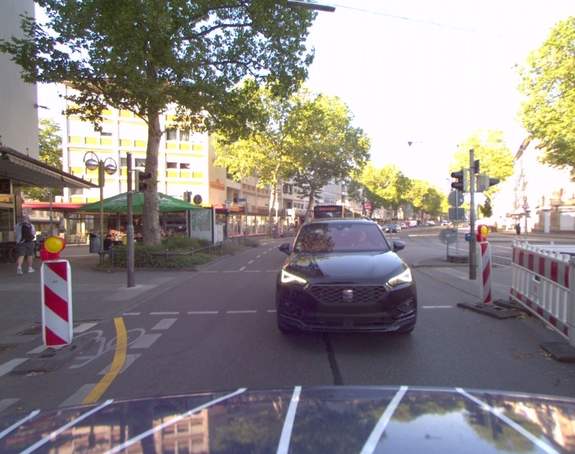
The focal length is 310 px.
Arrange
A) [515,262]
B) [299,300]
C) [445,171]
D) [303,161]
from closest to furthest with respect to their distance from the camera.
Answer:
[299,300]
[515,262]
[303,161]
[445,171]

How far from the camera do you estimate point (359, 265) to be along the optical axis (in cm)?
447

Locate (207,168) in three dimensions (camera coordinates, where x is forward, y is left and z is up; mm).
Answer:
(32808, 8218, 5987)

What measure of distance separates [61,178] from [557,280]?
16.3m

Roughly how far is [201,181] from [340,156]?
17.1 meters

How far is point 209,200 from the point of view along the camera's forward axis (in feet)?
108

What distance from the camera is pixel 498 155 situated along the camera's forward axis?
158 feet

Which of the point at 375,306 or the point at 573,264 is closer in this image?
the point at 375,306

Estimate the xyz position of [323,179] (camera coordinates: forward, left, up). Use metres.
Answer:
(46.28, -5.34, 6.93)

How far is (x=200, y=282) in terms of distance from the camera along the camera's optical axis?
9267 millimetres

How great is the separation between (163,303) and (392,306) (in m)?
5.31

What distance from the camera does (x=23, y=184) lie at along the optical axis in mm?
15003

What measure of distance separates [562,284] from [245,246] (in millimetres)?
17900

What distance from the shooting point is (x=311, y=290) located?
3.71 m

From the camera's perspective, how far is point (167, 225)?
31.8 metres

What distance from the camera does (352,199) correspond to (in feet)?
246

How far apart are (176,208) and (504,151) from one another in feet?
180

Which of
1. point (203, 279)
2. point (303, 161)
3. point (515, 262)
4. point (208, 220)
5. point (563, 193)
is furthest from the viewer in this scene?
point (563, 193)

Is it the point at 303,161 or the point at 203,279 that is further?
the point at 303,161

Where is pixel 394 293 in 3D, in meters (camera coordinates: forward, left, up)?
(3.63, -1.27, -0.78)

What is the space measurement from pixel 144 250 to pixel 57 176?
5018 mm

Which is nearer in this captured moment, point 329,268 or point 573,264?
point 329,268

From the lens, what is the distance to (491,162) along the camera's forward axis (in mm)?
49576
